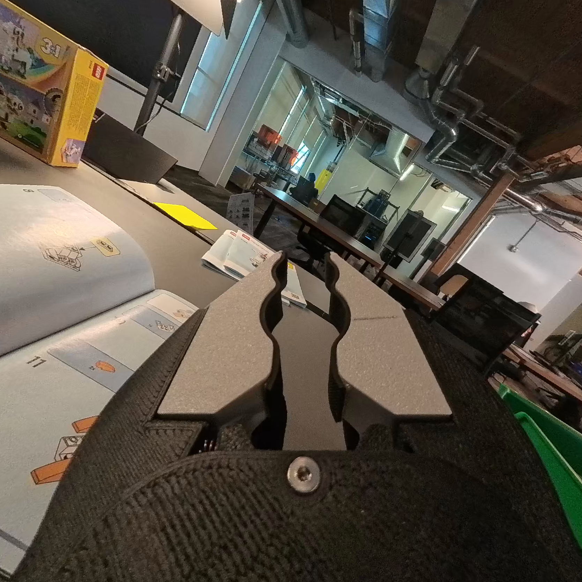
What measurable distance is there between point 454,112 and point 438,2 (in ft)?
5.633

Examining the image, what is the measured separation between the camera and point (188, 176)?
4677 millimetres

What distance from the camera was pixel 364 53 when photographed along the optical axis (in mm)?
3883

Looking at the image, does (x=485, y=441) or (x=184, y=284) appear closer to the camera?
(x=485, y=441)

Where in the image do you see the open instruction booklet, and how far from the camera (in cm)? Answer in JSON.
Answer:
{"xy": [44, 270], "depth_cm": 17.6}

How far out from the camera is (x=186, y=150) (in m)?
4.623

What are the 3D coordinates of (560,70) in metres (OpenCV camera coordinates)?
(2.939, -2.412, 2.788)

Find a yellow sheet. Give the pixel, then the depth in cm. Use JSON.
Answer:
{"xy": [186, 220], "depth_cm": 45.2}

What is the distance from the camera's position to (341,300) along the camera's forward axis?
0.100 meters

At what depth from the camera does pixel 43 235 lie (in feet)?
0.633

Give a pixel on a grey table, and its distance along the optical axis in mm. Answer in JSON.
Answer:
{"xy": [175, 245], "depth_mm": 359}

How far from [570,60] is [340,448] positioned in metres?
4.619

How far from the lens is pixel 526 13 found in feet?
8.211

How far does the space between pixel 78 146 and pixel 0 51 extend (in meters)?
0.107

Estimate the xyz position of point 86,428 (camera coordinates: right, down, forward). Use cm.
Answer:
(-9.4, 6.3, 13.9)

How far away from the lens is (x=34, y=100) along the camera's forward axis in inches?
13.39

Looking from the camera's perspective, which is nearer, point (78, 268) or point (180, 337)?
point (180, 337)

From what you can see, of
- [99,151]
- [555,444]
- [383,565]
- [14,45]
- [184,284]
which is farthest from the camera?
[99,151]

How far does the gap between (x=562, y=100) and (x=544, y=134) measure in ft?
1.935

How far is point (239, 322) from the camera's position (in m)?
0.092
